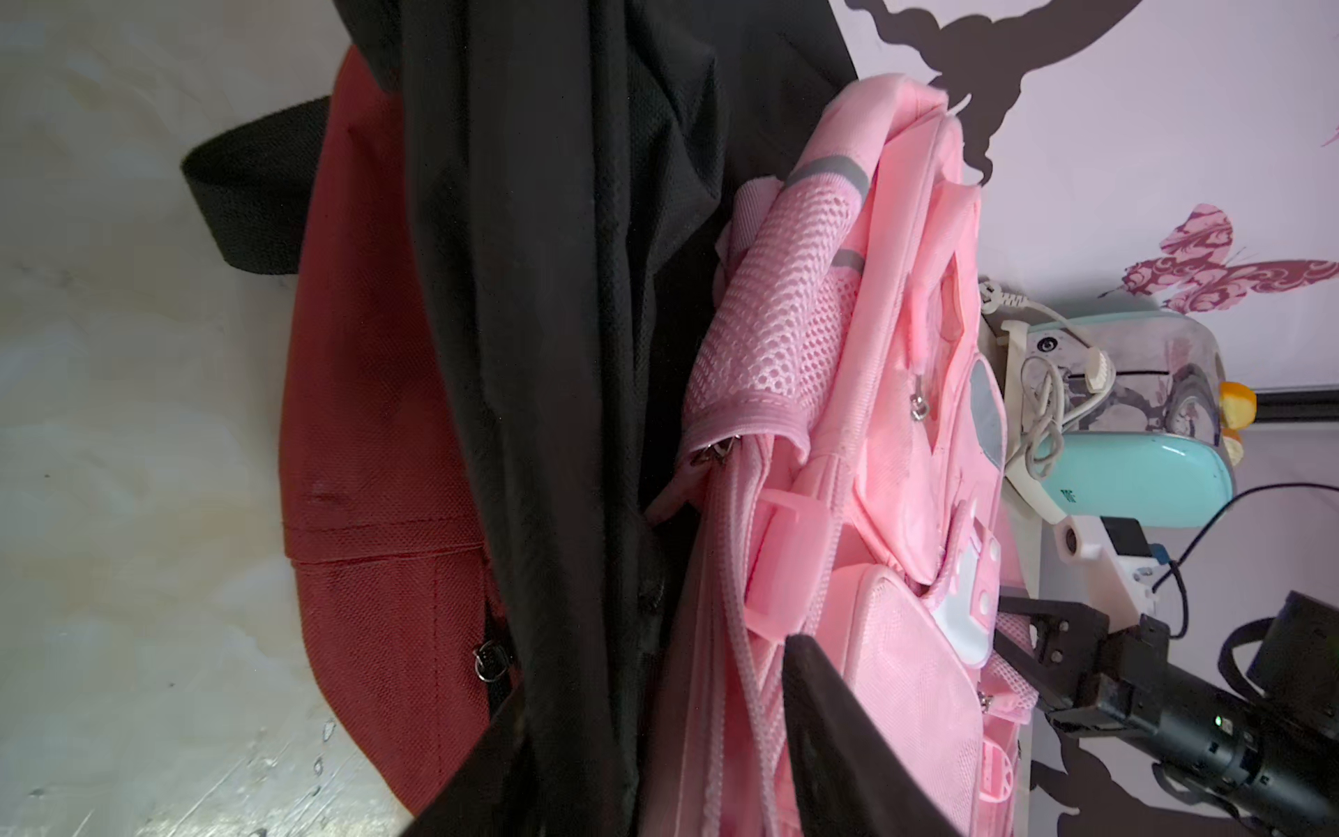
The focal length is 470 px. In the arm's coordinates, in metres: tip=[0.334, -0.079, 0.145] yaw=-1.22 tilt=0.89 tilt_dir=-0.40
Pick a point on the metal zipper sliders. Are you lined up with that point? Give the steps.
Metal zipper sliders: at (715, 452)
Spot straight below the gripper: (472, 572)
Gap right in the image ≈ 0.019 m
Gap up in the image ≈ 0.042 m
Image right, in the arm's axes = (cos(yaw), sin(yaw)) = (cos(-1.22), sin(-1.22)) = (0.344, -0.939)
Image up, in the arm's axes = (-sin(yaw), cos(yaw)) = (0.939, 0.344)
Move = gap right * image right + gap up * image up = 0.019 * (0.344, -0.939) + 0.042 * (0.939, 0.344) = (0.046, -0.003) m
New position = tip + move = (0.334, -0.079) + (0.046, -0.003) = (0.380, -0.082) m
Distance to move = sqrt(0.046^2 + (-0.003)^2) = 0.046 m
Lined up (within 0.02 m)? 0.046 >= 0.02, so no
